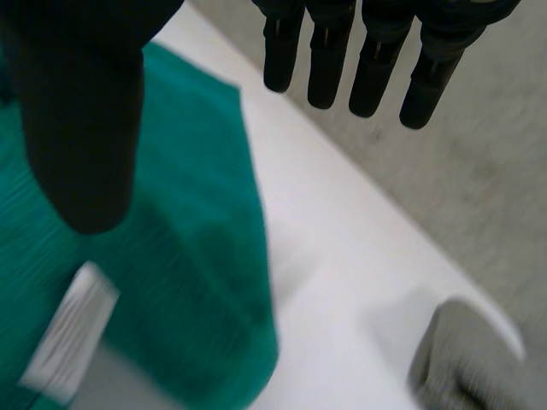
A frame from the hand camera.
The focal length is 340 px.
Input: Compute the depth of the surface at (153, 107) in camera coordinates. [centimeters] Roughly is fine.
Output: roughly 38 cm
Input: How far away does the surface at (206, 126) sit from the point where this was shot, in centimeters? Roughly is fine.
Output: roughly 42 cm
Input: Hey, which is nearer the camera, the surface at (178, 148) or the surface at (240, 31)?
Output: the surface at (178, 148)
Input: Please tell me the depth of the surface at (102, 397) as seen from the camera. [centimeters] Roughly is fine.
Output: roughly 18 cm
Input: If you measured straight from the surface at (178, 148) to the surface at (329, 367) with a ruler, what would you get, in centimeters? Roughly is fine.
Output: roughly 25 cm
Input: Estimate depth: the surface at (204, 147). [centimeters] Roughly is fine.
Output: roughly 39 cm
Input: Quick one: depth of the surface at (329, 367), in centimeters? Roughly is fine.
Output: roughly 28 cm
